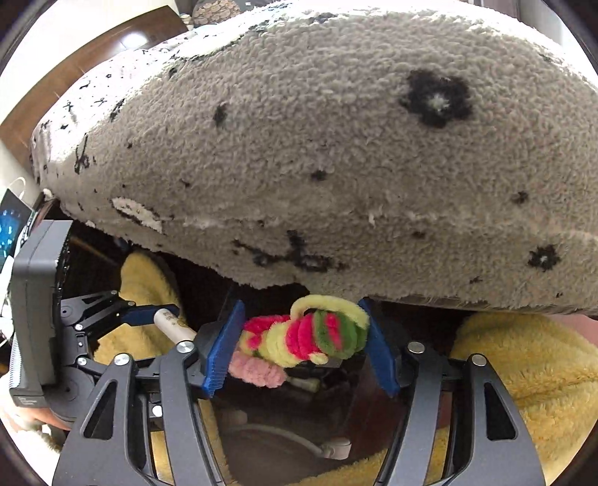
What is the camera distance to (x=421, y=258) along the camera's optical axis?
129 millimetres

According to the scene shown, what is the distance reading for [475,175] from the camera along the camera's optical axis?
74 millimetres

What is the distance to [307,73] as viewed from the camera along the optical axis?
2.94 inches

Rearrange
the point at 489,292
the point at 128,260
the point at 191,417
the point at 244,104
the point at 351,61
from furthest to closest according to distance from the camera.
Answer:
1. the point at 128,260
2. the point at 489,292
3. the point at 244,104
4. the point at 351,61
5. the point at 191,417

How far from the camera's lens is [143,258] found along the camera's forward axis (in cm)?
49.7

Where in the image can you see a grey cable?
[329, 445]

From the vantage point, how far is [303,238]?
0.505 feet

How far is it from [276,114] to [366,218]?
0.07 m

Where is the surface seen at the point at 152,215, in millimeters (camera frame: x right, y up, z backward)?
(-156, 33, -209)

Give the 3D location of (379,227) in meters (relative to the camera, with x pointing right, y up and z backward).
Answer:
(0.045, 0.010, -0.122)

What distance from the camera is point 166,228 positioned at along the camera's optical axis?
222 mm

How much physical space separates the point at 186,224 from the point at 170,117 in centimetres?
10.9

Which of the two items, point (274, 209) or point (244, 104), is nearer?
point (244, 104)

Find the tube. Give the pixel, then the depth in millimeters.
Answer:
[174,325], 159 millimeters

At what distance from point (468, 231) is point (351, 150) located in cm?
7.6

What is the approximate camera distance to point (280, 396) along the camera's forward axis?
0.36 metres

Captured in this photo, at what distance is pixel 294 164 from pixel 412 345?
94mm

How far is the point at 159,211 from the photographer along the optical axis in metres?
0.20

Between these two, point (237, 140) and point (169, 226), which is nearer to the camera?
point (237, 140)
